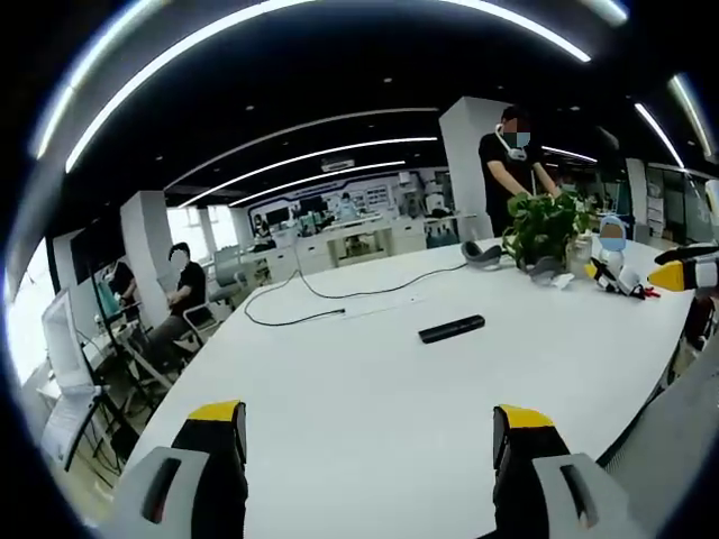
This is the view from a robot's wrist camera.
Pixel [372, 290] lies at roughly eighty-one centimetres from the camera.
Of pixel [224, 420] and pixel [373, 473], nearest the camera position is pixel [224, 420].
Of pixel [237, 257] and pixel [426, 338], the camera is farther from pixel [237, 257].
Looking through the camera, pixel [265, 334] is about sixty-four centimetres away.
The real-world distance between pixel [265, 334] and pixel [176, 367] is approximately one hundred seventy-one centimetres.
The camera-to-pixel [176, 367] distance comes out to one hundred forty-seven centimetres.
